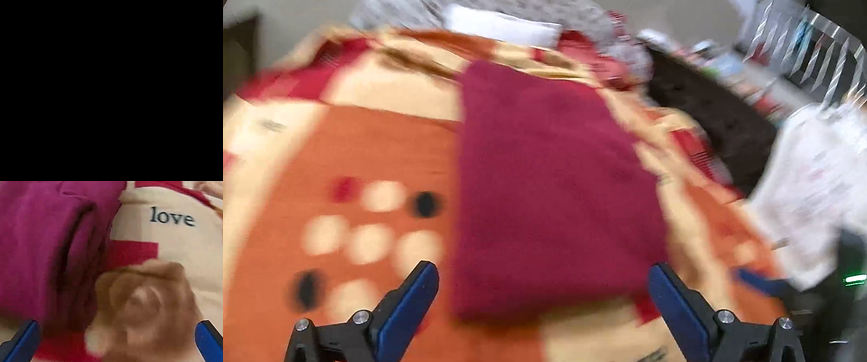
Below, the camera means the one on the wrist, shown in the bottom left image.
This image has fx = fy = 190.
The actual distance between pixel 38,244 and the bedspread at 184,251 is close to 15cm.
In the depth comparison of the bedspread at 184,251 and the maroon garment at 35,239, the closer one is the maroon garment.
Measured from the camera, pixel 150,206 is 23cm away.
